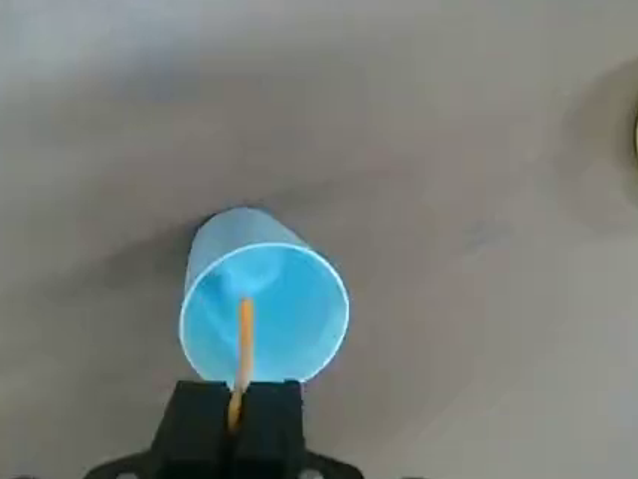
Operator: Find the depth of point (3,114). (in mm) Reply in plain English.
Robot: 270 millimeters or so.
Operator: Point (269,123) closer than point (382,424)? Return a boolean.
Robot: True
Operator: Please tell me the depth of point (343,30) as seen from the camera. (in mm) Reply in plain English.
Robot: Point (343,30) sits about 302 millimeters away.
